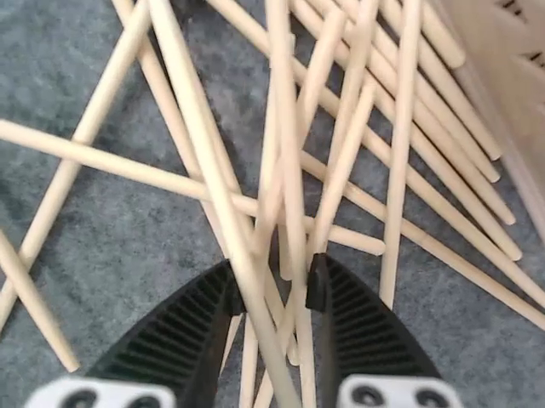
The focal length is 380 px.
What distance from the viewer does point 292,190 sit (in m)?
0.123

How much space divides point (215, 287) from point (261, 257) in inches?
1.01

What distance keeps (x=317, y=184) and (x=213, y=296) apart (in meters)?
0.057

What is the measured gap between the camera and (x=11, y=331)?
14.4 cm

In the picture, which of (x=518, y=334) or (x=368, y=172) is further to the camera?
(x=518, y=334)

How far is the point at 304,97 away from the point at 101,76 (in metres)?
0.065

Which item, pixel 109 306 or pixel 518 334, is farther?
pixel 518 334

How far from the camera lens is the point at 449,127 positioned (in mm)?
137

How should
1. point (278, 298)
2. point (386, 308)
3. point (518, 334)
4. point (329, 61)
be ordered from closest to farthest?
1. point (386, 308)
2. point (329, 61)
3. point (278, 298)
4. point (518, 334)

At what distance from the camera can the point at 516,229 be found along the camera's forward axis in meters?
0.155

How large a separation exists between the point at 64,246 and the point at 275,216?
7.6 cm

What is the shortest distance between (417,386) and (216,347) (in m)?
0.049

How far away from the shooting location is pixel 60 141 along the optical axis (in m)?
0.119

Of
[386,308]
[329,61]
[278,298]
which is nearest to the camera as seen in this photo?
[386,308]

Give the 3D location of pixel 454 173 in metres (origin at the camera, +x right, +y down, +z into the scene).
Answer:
(0.065, -0.011, 0.143)

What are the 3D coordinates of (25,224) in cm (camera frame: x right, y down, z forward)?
(-8.8, 0.7, 13.3)

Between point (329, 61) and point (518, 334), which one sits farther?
point (518, 334)

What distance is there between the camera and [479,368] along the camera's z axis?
6.77 inches

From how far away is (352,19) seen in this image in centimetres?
12.6

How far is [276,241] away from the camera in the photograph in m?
0.144

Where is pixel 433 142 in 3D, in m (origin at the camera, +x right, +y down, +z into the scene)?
(0.055, -0.023, 0.140)

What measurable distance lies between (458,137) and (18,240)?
0.160m

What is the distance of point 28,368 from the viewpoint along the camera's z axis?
14.8 centimetres
